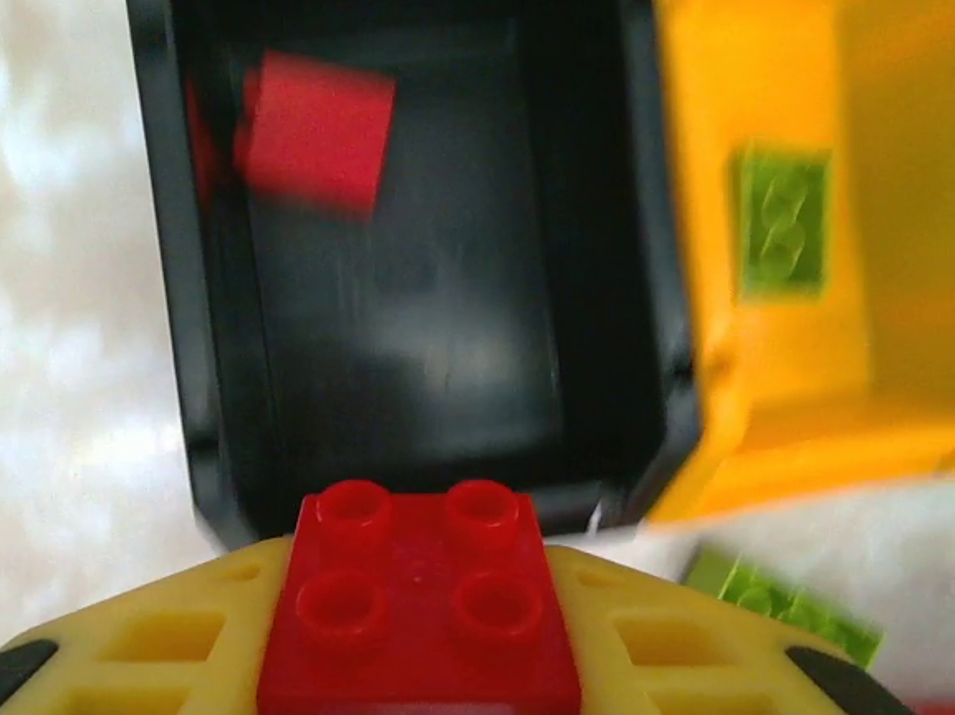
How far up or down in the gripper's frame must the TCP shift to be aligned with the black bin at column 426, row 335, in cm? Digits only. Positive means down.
2.5
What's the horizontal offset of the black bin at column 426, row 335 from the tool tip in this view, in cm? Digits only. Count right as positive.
0.2
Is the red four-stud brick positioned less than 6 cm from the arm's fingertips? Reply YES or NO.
YES
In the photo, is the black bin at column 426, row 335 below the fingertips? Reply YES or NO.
NO
